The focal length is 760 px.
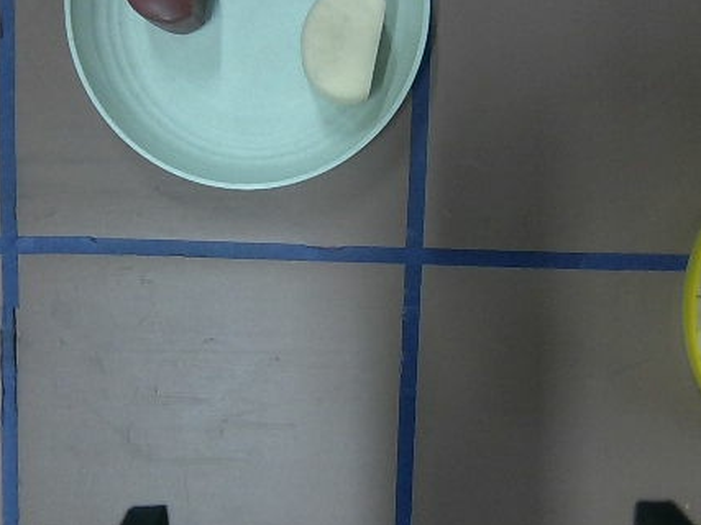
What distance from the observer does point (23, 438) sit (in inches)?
18.13

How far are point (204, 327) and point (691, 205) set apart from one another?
293mm

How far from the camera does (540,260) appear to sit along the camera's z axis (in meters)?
0.44

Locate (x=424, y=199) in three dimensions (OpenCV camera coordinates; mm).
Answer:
(43, -37, 442)

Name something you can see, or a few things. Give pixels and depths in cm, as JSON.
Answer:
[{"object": "plate", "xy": [237, 132], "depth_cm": 43.7}]

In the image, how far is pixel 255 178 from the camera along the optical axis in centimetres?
42.3

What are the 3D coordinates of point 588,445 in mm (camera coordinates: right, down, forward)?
(141, 108, 455)

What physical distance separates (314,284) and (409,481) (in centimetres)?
13.2

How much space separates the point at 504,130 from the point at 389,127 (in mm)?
66

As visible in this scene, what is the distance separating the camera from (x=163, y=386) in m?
0.46

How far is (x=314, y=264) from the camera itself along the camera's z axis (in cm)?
44.7

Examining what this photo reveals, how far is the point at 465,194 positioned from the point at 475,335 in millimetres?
83

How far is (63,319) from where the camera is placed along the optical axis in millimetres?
453

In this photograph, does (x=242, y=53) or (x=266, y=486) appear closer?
(x=242, y=53)

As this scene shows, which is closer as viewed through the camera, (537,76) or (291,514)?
(537,76)

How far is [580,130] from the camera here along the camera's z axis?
17.16 inches

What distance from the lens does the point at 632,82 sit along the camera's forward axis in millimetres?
433
